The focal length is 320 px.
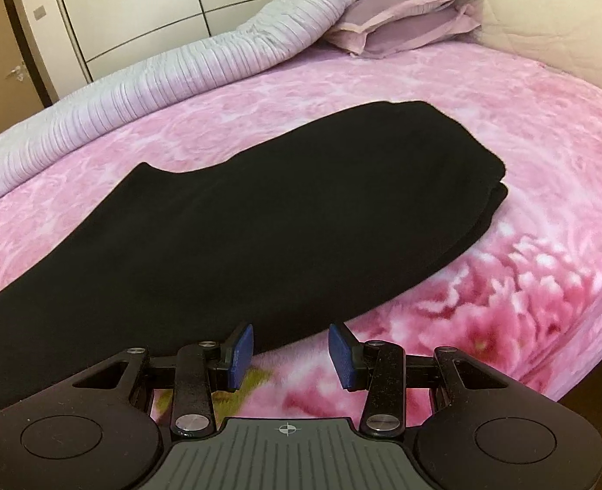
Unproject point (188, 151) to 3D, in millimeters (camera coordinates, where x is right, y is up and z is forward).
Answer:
(-178, 149, 480)

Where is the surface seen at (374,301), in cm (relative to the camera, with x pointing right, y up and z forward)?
(4.5, -3.4, 19.3)

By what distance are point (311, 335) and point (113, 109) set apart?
77.2cm

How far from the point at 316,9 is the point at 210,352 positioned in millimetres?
867

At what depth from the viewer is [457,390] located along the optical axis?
0.064m

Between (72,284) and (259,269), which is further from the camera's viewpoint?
(72,284)

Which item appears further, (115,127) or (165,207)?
(115,127)

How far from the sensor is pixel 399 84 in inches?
21.05

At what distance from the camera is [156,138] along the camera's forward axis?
0.571 meters

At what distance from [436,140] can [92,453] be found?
0.277 metres

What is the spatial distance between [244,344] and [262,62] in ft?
2.578

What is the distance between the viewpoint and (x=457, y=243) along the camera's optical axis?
0.208 meters

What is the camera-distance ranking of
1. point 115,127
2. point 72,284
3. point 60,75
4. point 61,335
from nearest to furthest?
point 61,335, point 72,284, point 115,127, point 60,75

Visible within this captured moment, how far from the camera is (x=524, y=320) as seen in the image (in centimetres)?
16.6

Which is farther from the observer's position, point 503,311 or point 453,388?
point 503,311

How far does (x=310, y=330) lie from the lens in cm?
18.6

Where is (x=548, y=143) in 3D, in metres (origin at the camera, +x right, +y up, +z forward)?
(0.313, 0.128, 0.303)

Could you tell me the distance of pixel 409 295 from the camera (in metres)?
0.197

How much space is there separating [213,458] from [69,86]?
2386 millimetres

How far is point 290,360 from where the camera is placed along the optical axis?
0.180 m

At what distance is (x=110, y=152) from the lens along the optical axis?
22.85 inches

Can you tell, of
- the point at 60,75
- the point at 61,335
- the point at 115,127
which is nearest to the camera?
the point at 61,335

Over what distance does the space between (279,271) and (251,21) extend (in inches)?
45.94
